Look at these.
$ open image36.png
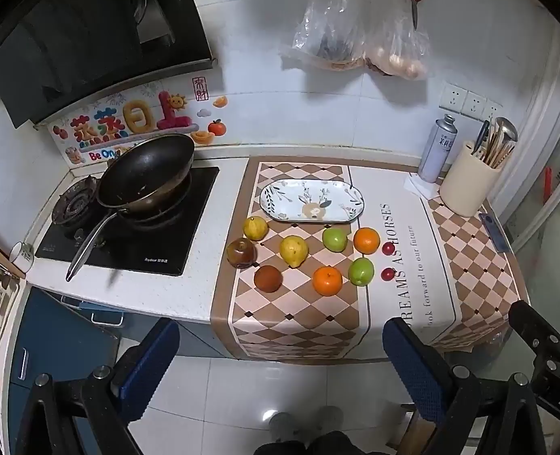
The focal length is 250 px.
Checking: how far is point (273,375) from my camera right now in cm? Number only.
106.2

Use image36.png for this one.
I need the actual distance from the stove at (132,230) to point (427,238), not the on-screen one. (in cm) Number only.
84.2

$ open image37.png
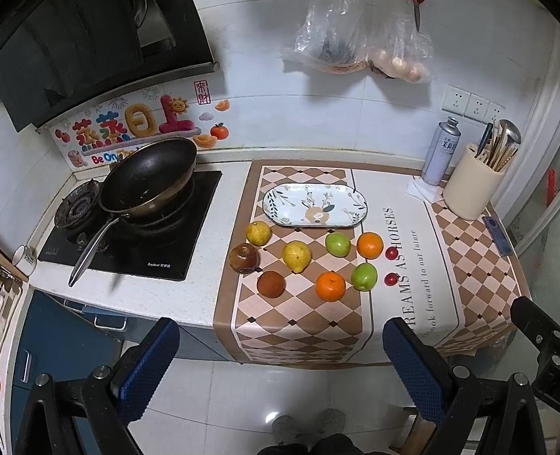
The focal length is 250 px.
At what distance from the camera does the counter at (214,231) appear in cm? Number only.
64.3

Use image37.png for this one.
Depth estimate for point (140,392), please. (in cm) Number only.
6.5

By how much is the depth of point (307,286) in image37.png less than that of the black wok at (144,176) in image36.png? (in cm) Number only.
16.9

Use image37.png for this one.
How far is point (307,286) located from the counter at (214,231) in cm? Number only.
28.7

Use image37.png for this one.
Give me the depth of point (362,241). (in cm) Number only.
55.5

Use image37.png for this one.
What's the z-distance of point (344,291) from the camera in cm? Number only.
49.4

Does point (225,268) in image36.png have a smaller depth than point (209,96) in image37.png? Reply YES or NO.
YES

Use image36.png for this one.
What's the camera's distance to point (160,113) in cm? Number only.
71.2

